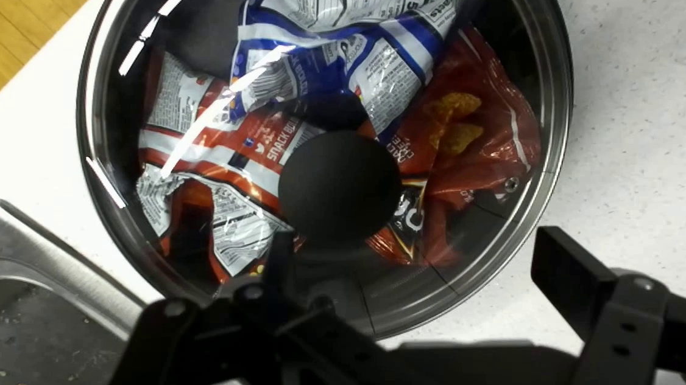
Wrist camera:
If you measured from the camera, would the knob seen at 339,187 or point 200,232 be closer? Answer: the knob seen at 339,187
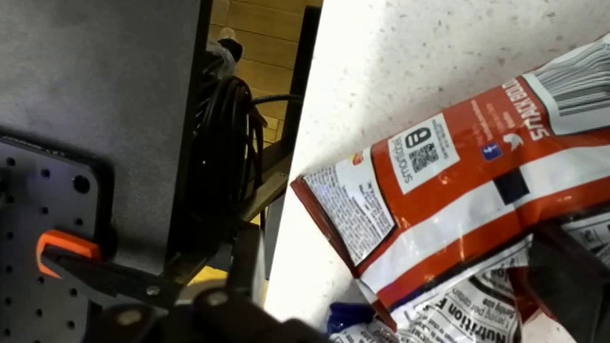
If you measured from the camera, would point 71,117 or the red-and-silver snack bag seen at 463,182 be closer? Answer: the red-and-silver snack bag seen at 463,182
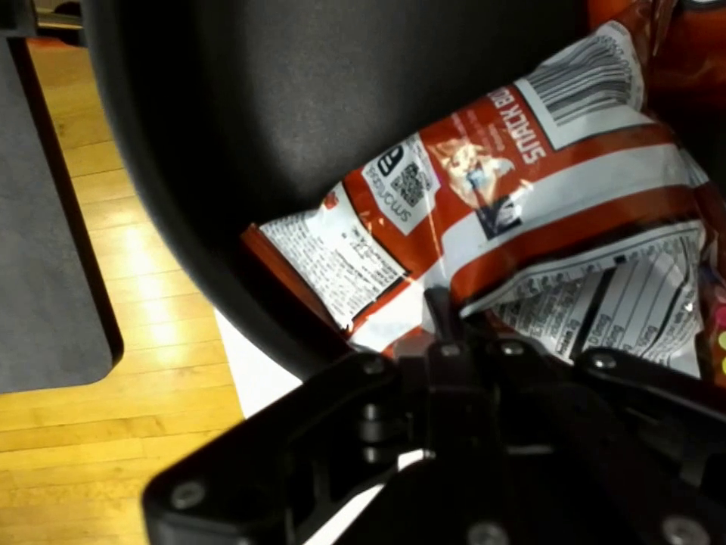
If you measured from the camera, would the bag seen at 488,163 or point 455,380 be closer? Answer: point 455,380
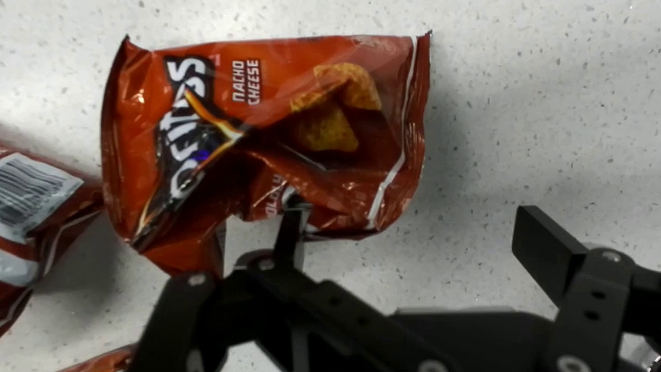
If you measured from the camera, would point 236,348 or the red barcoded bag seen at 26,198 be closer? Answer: the red barcoded bag seen at 26,198
